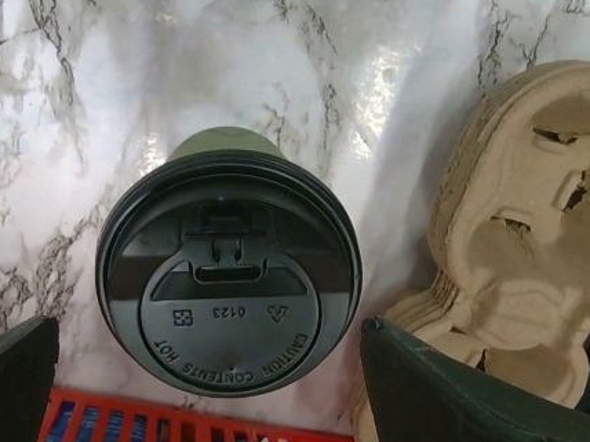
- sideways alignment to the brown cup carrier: right 6.6 in
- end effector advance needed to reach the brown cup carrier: 4.0 in
